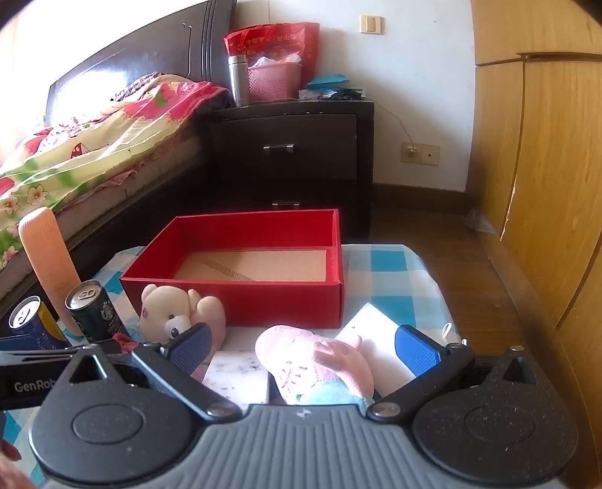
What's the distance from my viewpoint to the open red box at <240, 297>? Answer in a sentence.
It's 298 mm away.
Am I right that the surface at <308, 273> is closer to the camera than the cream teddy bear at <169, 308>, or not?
Nope
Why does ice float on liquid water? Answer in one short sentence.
Ice floats because it is less dense than liquid water.
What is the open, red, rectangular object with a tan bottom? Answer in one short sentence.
It is an open box.
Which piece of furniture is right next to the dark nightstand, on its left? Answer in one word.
Bed
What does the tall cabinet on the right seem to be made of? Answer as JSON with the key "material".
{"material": "wood"}
